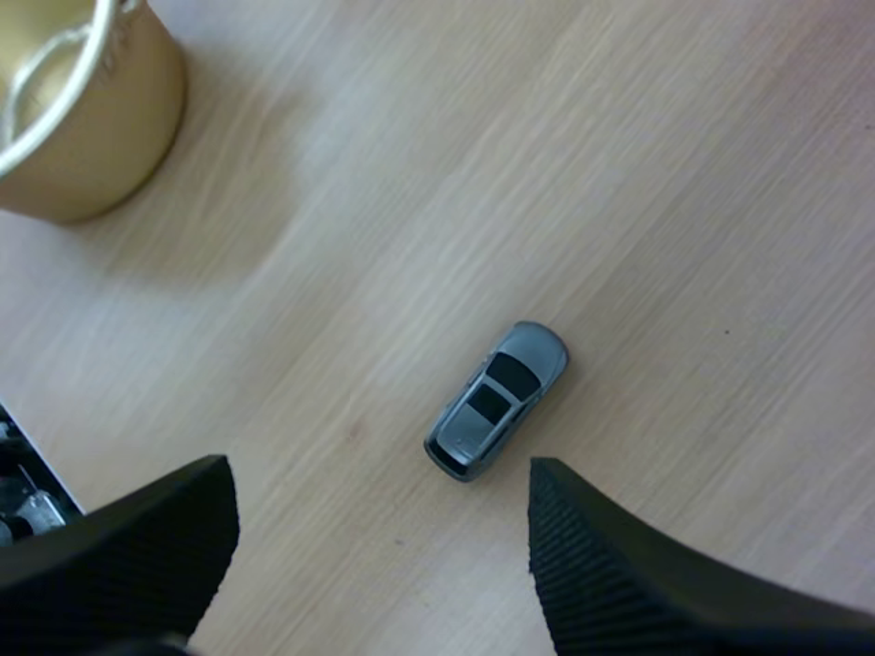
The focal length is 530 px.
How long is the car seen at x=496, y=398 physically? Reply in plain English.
67 mm, roughly.

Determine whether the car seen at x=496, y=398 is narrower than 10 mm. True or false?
False

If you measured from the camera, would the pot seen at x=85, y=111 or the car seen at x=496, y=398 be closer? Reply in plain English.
The car, it seems.

